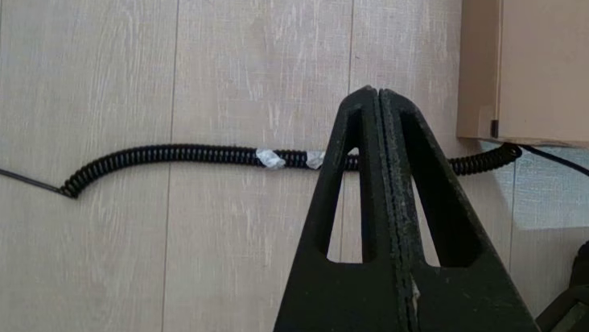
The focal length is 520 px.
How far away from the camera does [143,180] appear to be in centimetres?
64.4

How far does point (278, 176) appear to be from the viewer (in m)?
0.64

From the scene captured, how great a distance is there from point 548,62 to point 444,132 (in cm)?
15.5

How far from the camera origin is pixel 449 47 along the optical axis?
628mm

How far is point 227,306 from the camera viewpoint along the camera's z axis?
651mm

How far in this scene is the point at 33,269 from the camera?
25.78 inches

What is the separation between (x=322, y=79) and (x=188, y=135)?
175mm

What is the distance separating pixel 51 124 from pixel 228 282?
11.15 inches

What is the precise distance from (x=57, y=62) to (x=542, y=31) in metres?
0.59

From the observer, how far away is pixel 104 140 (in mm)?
642

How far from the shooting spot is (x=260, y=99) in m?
0.64

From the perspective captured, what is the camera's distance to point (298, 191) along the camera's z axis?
0.64 m

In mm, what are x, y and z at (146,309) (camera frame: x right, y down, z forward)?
(-177, 169, 653)

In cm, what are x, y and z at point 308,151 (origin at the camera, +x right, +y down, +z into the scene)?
(1.7, -1.8, 62.5)

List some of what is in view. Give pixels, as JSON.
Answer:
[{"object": "coiled cable", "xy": [202, 159]}]
